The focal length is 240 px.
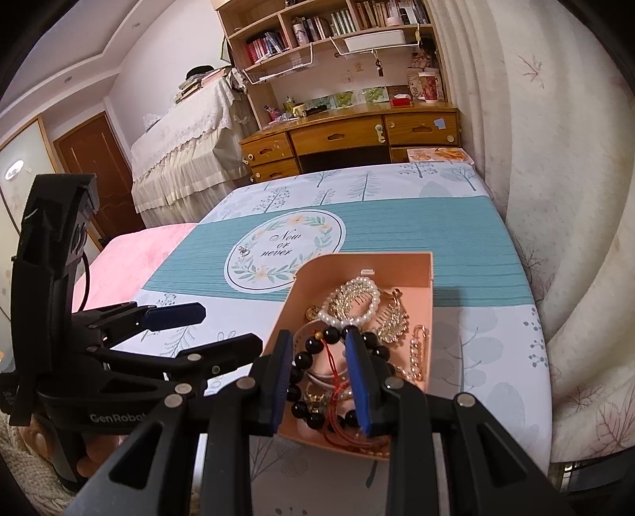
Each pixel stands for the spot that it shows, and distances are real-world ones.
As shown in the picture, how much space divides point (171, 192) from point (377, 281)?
1894 millimetres

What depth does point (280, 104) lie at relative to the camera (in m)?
1.444

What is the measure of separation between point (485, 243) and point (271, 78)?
1532 millimetres

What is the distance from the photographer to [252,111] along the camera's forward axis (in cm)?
132.9

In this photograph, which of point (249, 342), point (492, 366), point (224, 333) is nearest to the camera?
point (249, 342)

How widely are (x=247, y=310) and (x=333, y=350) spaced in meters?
0.145

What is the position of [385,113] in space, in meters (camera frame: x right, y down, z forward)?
(0.299, -0.717, 0.888)

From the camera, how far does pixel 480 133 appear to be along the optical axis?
640mm

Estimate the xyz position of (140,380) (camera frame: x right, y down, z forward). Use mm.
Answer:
(-75, 45, 74)

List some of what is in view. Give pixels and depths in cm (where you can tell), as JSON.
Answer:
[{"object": "gold hair comb", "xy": [391, 322], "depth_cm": 21.4}, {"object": "black bead bracelet", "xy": [305, 359]}, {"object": "pearl bracelet", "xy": [371, 307]}, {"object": "pink tray", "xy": [430, 278]}]

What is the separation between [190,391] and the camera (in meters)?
0.073

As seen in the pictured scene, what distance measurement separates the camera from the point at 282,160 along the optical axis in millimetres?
1244

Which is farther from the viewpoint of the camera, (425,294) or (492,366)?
(425,294)

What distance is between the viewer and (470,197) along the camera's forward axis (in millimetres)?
339

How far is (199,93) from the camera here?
1.181 m

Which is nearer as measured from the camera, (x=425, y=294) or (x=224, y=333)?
(x=425, y=294)

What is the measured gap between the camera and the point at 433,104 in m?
0.854

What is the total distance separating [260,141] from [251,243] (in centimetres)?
107.1
